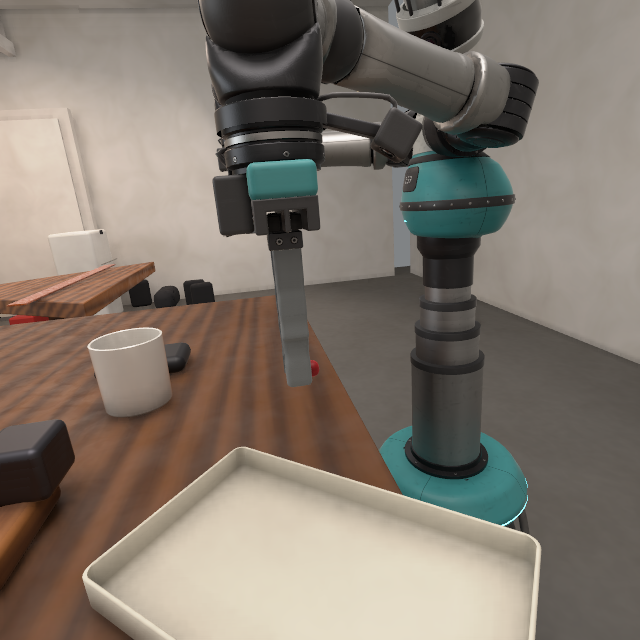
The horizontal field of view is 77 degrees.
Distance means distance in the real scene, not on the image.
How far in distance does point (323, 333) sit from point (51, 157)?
3408mm

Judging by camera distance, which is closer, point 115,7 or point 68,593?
point 68,593

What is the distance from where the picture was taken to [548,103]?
105.33 inches

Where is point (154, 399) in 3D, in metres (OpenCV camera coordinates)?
(-0.216, 0.104, 0.526)

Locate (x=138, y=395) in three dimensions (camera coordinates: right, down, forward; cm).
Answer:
(-23.0, 9.6, 51.2)

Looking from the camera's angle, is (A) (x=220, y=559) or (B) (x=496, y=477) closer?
(A) (x=220, y=559)

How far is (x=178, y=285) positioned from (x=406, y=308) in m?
2.751

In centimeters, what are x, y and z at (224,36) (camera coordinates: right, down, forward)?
(-5.3, -15.8, 22.5)

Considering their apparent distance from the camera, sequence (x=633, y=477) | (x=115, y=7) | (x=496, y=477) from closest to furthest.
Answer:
1. (x=496, y=477)
2. (x=633, y=477)
3. (x=115, y=7)

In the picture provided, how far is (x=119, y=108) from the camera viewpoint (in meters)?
4.251

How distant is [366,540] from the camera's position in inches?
11.85

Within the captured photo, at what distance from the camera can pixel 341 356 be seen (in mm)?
2706

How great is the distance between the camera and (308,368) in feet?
0.937

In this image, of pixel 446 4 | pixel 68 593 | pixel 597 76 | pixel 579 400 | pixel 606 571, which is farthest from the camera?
pixel 597 76

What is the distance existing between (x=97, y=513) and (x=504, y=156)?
11.776 ft

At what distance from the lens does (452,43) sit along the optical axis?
2.208ft

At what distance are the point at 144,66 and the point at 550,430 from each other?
4861 millimetres

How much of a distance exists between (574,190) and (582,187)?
6.4 centimetres

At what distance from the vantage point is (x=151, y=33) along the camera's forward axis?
13.536ft

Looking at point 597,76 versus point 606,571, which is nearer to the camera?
point 606,571

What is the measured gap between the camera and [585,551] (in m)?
1.145

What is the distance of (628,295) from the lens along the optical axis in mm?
2270

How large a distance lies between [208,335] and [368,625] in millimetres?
666
